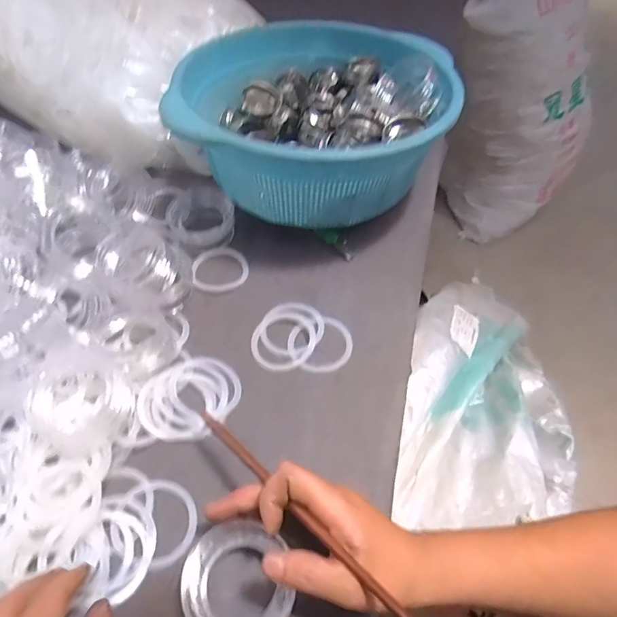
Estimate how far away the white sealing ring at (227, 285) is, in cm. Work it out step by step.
Edges: (191, 270), (249, 270)
Actual size ~ 5.8 cm
Size in pixels = 249 - 191 = 58 px
Focal length ~ 470 px
Distance = focal length * actual size / size in pixels = 470 * 5.8 / 58 = 47.0 cm
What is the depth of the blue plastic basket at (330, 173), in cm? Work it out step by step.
Edges: (158, 107), (463, 107)
Actual size ~ 32.5 cm
Size in pixels = 463 - 158 = 305 px
Distance = focal length * actual size / size in pixels = 470 * 32.5 / 305 = 50.1 cm
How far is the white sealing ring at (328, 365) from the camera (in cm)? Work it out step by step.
Edges: (292, 355), (345, 326)
Actual size ~ 5.5 cm
Size in pixels = sqrt((345 - 292)**2 + (355 - 326)**2) = 60 px
Distance = focal length * actual size / size in pixels = 470 * 5.5 / 60 = 43.1 cm
